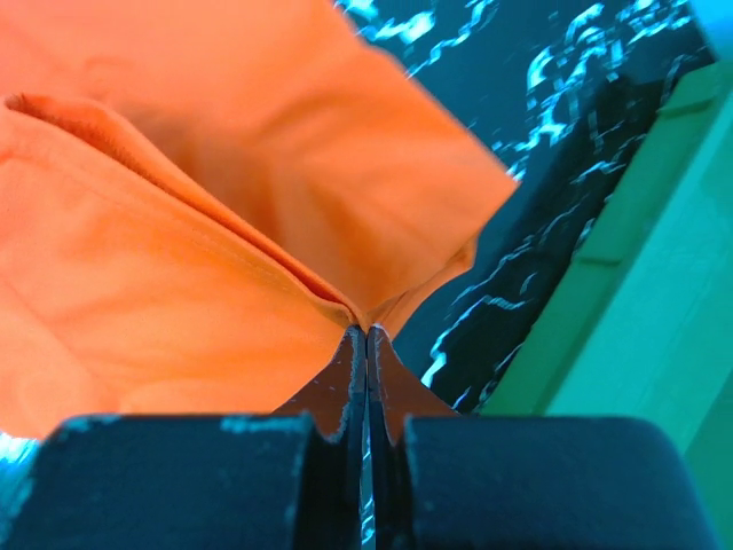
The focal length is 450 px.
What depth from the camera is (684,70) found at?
0.33 m

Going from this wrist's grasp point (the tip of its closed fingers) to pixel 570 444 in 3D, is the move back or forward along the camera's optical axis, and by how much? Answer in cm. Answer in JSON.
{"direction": "back", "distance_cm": 11.7}

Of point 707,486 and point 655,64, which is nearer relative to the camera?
point 655,64

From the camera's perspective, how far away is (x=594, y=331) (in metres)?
0.25

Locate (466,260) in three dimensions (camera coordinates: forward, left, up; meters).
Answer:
(0.264, -0.056, 0.011)

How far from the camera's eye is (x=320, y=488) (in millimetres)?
47

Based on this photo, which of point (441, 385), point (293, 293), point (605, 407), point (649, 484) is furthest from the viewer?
point (605, 407)

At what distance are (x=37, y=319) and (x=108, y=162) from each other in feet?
0.27

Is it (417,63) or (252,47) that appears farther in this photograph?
(417,63)

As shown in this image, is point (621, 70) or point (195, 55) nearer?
point (195, 55)

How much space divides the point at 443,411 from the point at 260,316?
12.4 cm

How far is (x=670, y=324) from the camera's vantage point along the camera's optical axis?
1.188 ft

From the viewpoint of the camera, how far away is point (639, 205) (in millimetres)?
286

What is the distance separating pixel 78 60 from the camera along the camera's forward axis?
0.638 ft

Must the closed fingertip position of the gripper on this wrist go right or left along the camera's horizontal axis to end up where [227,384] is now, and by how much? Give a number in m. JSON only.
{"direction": "left", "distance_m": 0.062}

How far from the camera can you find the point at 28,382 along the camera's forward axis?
19.9 cm

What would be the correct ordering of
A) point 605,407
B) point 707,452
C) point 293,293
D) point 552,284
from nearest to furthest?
point 293,293 → point 552,284 → point 605,407 → point 707,452

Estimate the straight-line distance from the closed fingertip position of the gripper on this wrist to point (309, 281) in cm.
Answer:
3.7

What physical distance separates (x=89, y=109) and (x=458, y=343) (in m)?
0.23

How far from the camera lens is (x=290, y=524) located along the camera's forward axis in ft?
0.10

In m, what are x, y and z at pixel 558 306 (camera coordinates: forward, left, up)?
(0.297, -0.125, -0.018)

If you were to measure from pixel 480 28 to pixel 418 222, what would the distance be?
0.13 metres

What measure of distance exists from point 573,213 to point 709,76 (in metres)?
0.13

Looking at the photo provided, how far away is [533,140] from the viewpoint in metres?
0.29

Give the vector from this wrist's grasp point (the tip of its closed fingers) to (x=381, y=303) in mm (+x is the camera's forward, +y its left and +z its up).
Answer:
(98, -8, 7)

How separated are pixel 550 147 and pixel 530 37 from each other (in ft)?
0.23

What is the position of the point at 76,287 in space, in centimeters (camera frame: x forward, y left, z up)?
(19.1, 12.7, -0.3)
